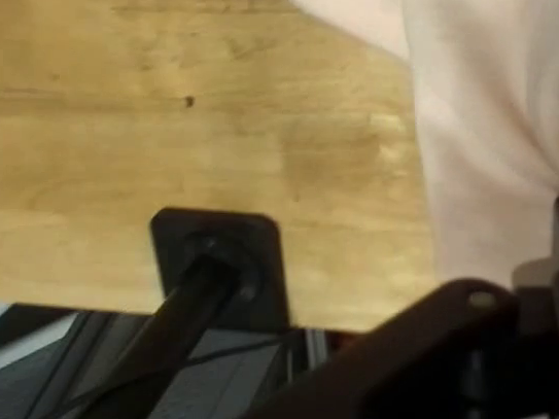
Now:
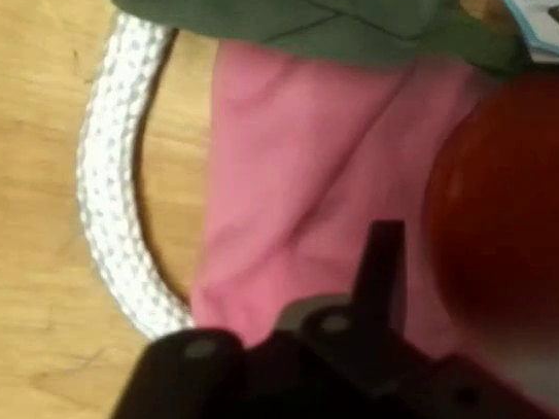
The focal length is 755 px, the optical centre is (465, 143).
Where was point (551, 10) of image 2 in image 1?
out of view
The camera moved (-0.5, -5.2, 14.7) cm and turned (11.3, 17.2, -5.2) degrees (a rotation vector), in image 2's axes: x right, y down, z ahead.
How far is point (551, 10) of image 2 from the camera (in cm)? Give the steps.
Same point in image 1: out of view, so can't triangulate
Depth ≈ 17.9 cm
